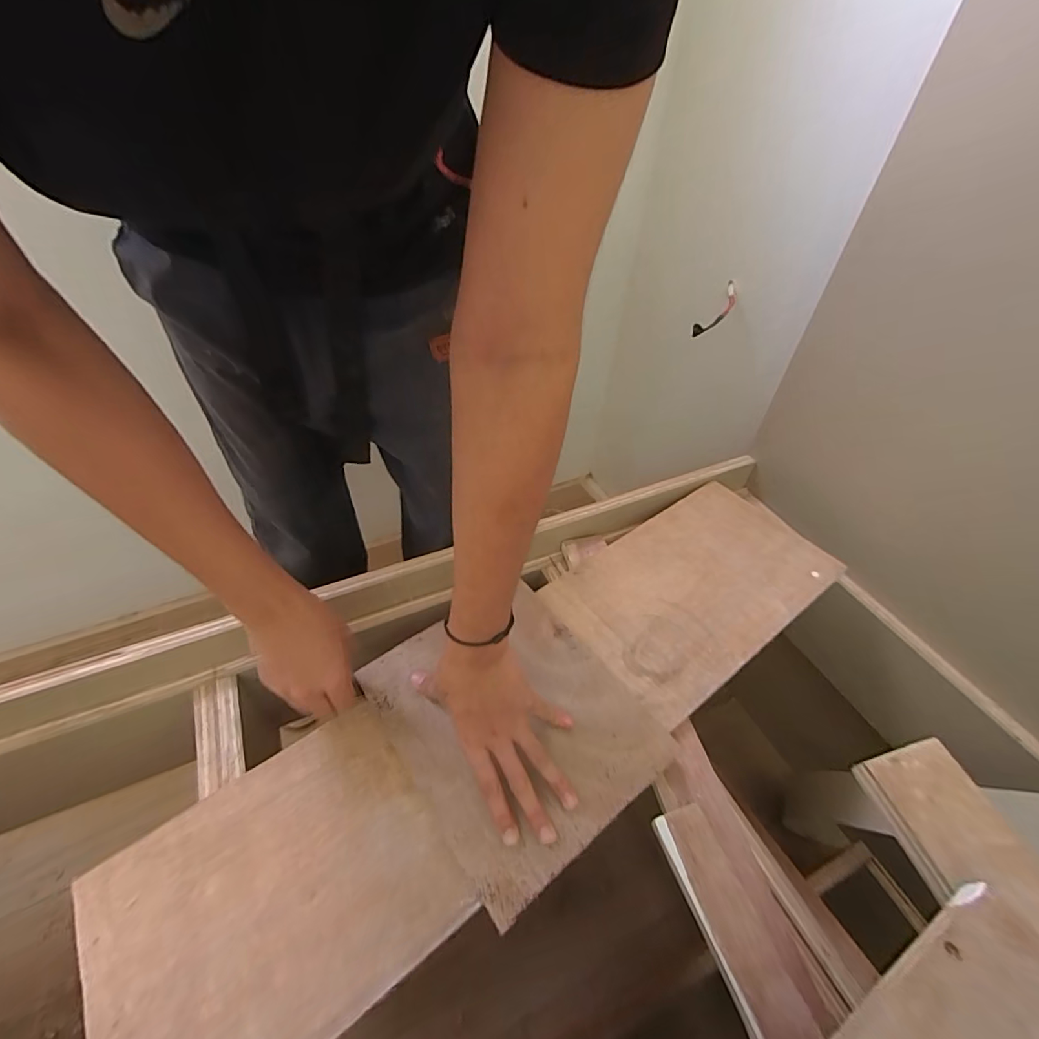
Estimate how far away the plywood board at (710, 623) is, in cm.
58.6
